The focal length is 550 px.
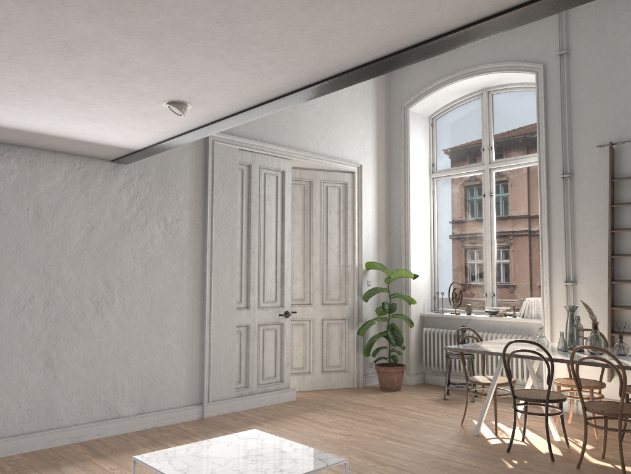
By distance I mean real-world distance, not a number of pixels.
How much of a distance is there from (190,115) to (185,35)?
1.20m

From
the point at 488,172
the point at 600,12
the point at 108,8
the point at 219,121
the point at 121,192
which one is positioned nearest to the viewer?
the point at 108,8

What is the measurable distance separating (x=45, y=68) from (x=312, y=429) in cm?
373

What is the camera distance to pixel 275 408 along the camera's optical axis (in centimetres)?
592

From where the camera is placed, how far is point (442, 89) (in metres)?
7.18

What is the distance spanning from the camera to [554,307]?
5950 millimetres

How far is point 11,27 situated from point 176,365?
3661 mm

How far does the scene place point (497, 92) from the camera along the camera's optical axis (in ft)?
23.4

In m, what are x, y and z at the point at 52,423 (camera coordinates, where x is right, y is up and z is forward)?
(-2.19, -1.51, 4.54)

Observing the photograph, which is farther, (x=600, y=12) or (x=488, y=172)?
(x=488, y=172)

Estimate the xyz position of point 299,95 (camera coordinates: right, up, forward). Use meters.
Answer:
(-0.09, 0.85, 3.17)

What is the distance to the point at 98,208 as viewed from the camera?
489 cm

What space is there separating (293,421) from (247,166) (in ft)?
9.06

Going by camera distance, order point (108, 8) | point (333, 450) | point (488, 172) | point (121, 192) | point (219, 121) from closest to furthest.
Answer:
1. point (108, 8)
2. point (219, 121)
3. point (333, 450)
4. point (121, 192)
5. point (488, 172)

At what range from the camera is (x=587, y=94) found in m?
5.82

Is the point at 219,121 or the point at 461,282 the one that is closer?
the point at 219,121

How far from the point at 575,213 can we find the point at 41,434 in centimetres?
553

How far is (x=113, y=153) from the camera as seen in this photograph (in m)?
4.72

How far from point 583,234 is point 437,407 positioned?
242 cm

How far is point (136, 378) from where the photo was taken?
16.6 ft

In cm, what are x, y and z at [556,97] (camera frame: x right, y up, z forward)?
(267, 160, 605)

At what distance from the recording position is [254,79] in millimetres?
2970

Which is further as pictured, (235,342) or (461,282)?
(461,282)
